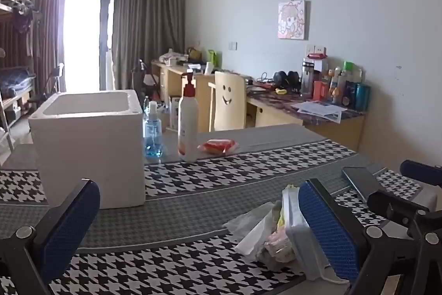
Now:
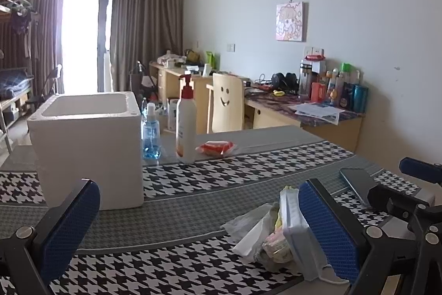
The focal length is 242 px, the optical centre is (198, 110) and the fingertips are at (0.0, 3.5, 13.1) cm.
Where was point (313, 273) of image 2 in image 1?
[315, 272]
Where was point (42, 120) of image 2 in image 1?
[44, 119]
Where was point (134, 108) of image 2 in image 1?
[136, 106]
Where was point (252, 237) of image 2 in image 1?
[254, 236]
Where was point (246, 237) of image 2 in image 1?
[248, 236]
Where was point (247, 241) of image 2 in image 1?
[248, 240]
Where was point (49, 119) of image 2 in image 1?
[50, 117]
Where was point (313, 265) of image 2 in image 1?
[315, 264]
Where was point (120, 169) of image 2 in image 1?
[122, 168]
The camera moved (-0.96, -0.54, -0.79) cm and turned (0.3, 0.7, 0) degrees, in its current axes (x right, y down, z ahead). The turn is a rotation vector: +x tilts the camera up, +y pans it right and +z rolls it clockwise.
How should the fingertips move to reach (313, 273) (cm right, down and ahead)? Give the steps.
Match in image 1: (315, 272)
Lens distortion: too large to triangulate
Depth by eye ~ 21.9 cm
Right of the camera ~ 13.9 cm
Down from the camera ~ 19.8 cm
Offset = (right, down, depth) - fingertips = (13.9, 19.8, 21.9) - (0.0, 3.5, 13.1) = (13.9, 16.3, 8.8) cm
If I closed now, would that point be between the fingertips? no
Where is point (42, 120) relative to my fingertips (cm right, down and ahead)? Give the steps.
Match in image 1: (44, 119)
Lens distortion: too large to triangulate
Depth by eye ~ 28.7 cm
Right of the camera ~ -21.8 cm
Down from the camera ~ 1.5 cm
Offset = (right, down, depth) - fingertips = (-21.8, 1.5, 28.7) - (0.0, 3.5, 13.1) = (-21.8, -2.0, 15.6) cm
If I closed now, would that point be between the fingertips? no
